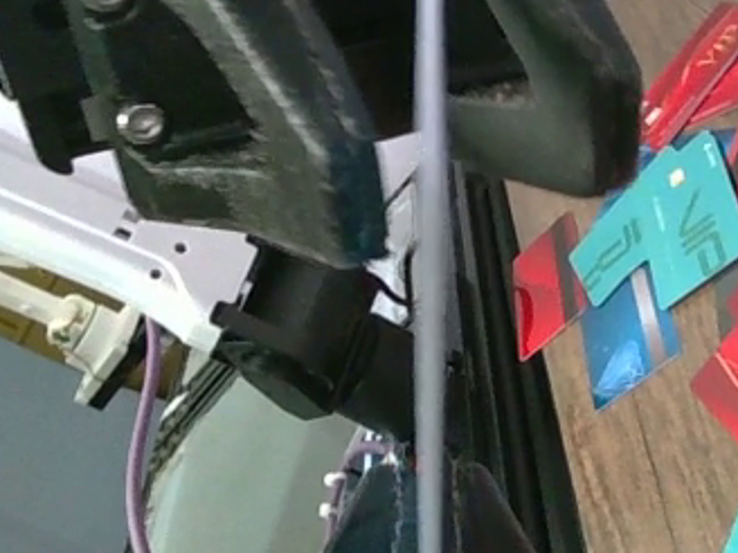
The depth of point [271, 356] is 46 centimeters.
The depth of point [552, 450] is 44 centimeters.
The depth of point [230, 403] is 92 centimeters.
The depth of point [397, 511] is 8 centimeters.
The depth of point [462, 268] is 60 centimeters.
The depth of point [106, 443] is 382 centimeters.
